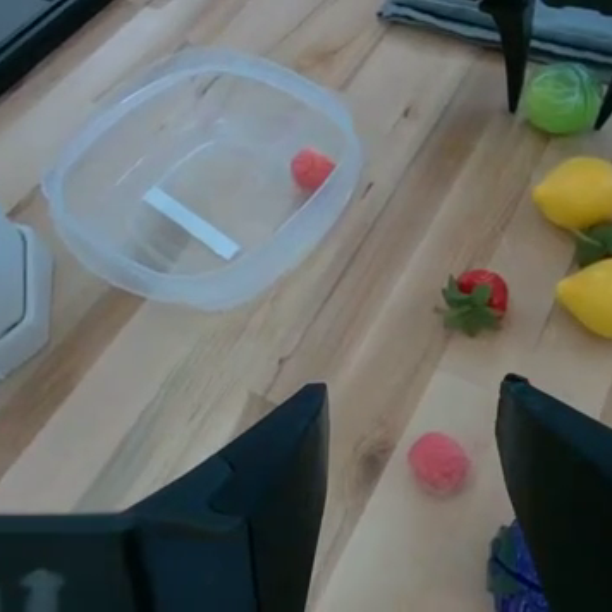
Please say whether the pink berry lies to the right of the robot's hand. Yes
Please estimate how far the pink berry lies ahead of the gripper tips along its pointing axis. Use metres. About 0.127 metres
